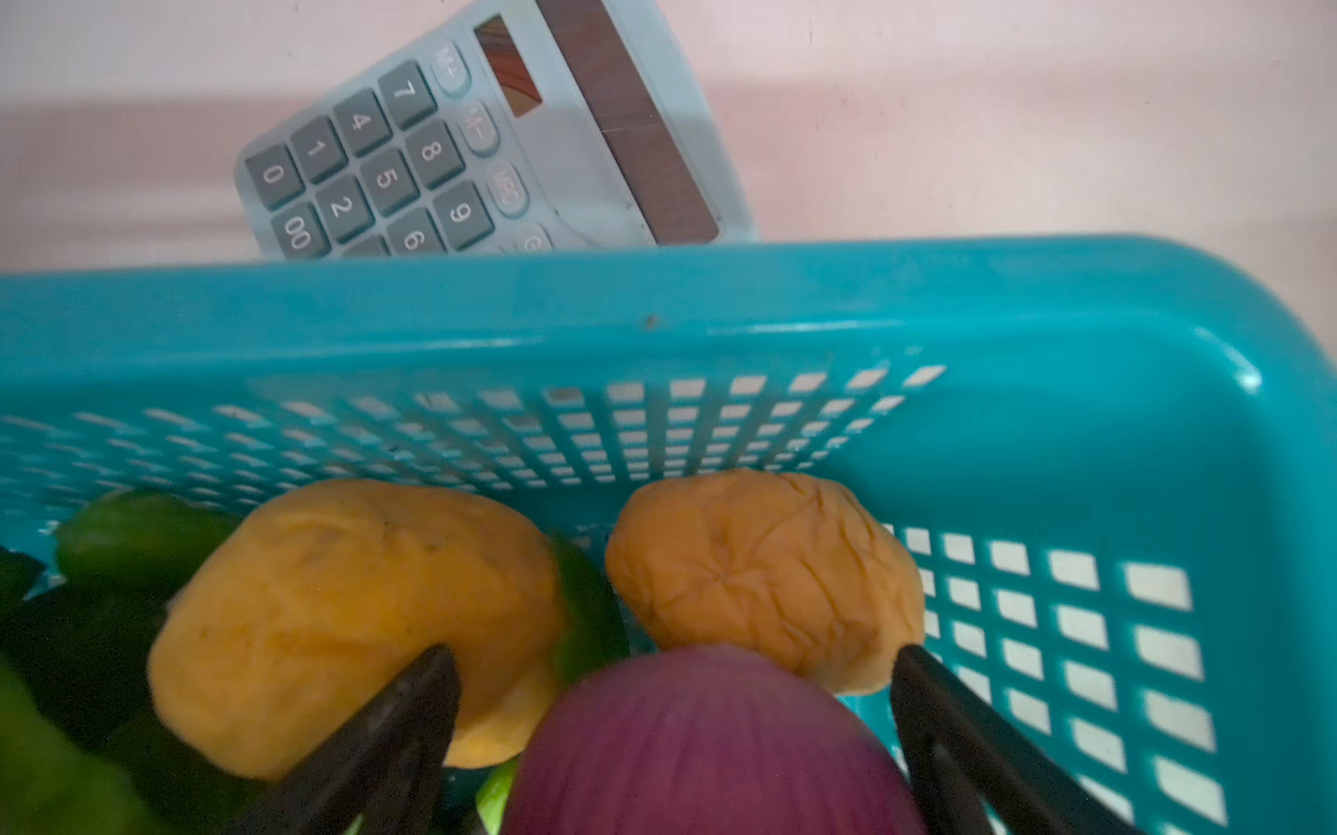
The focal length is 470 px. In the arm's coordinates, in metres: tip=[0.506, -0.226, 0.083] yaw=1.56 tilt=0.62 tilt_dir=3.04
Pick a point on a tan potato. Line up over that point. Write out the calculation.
Tan potato: pixel (749, 558)
Going straight down, the gripper lands at: (669, 680)
Gap right in the image: about 0.019 m
Gap up in the image: about 0.021 m
Image right, in the arm's axes = (cos(yaw), sin(yaw)) = (cos(1.56), sin(1.56)) = (0.011, 1.000)
Image up, in the arm's axes = (-sin(yaw), cos(yaw)) = (-1.000, 0.011)
Move = gap right * image right + gap up * image up = 0.019 * (0.011, 1.000) + 0.021 * (-1.000, 0.011) = (-0.021, 0.019) m
Goal = tip + move = (0.506, -0.226) + (-0.021, 0.019) = (0.485, -0.207) m
Length of the move = sqrt((-0.021)^2 + 0.019^2) = 0.028 m
Lined up to begin with (within 0.02 m)? 0.028 >= 0.02, so no
